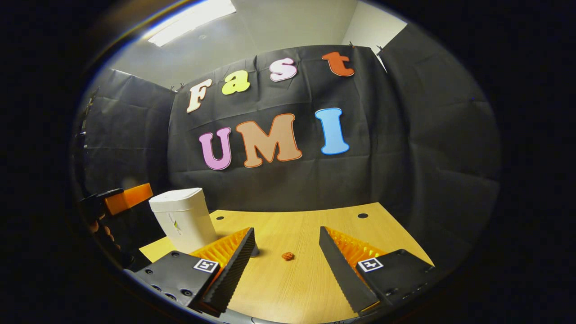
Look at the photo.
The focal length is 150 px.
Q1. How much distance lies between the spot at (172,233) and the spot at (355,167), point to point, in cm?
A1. 99.6 cm

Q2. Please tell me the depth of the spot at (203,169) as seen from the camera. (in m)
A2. 0.978 m

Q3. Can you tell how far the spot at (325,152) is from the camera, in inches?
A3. 32.1 in

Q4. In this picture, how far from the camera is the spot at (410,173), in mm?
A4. 707 mm

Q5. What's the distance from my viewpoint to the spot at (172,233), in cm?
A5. 41.6 cm

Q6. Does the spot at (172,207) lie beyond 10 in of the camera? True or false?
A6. true

